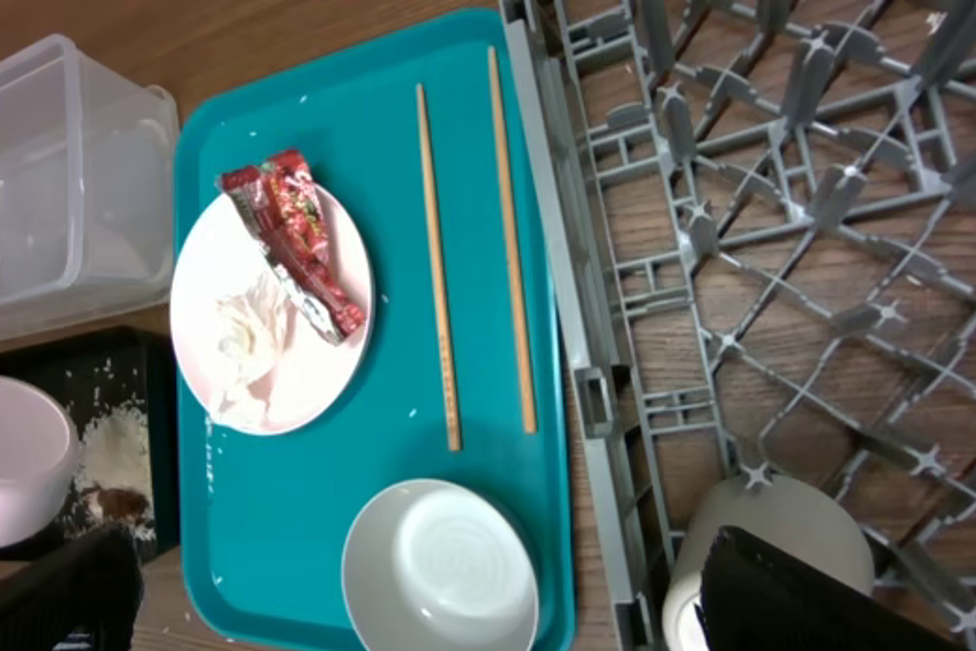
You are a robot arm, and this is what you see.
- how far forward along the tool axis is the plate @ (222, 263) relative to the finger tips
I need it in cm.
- 37.9 centimetres
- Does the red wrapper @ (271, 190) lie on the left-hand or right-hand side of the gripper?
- left
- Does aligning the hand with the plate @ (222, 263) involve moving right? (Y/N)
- N
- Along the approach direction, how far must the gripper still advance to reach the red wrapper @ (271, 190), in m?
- 0.340 metres
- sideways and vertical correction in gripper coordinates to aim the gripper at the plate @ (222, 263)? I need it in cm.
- 15.5 centimetres left; 7.4 centimetres down
